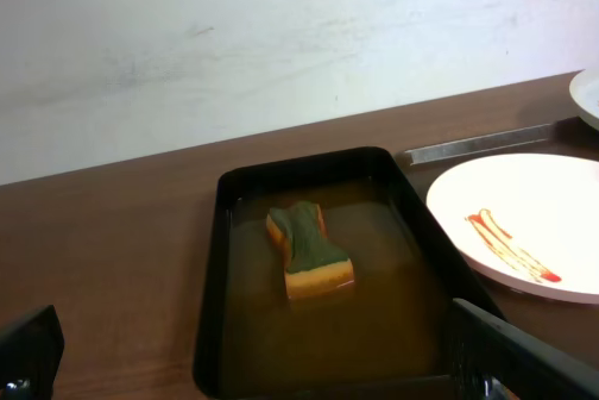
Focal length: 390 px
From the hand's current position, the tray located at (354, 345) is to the right.
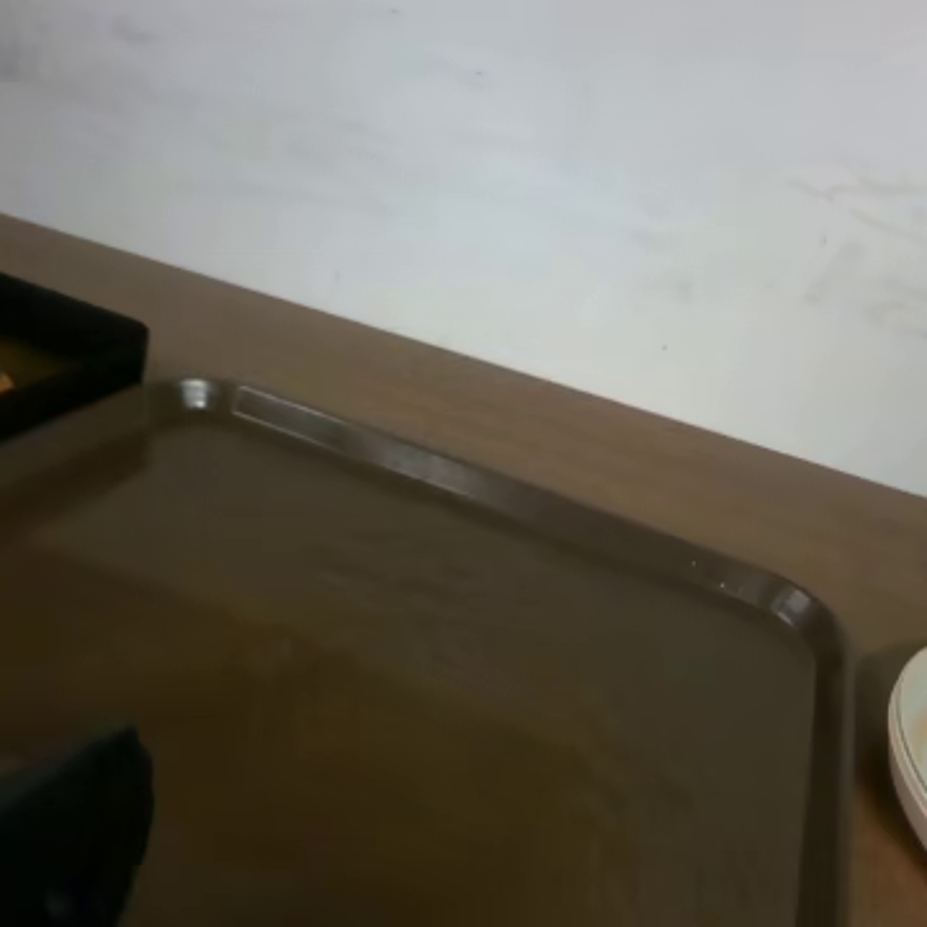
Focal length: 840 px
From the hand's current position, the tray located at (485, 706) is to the left.
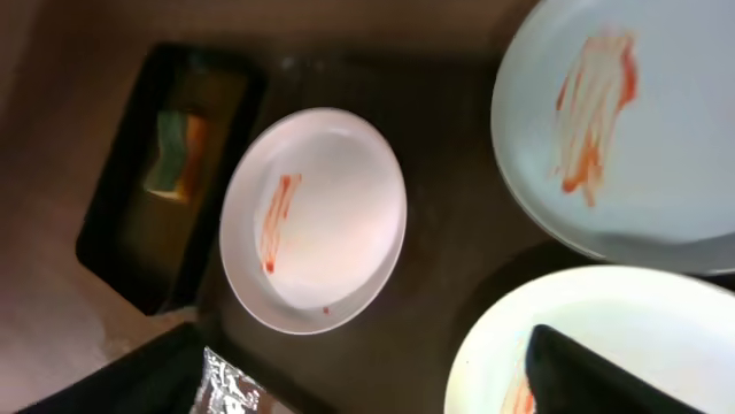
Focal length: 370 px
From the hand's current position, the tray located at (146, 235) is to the left.
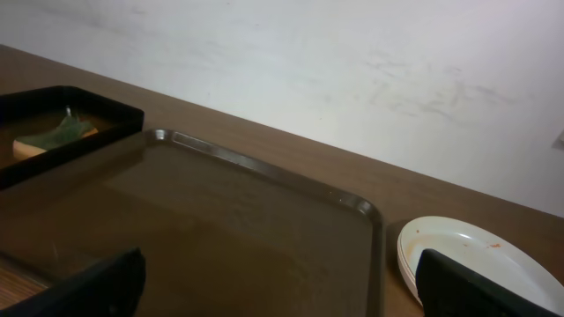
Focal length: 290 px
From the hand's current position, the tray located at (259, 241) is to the left.
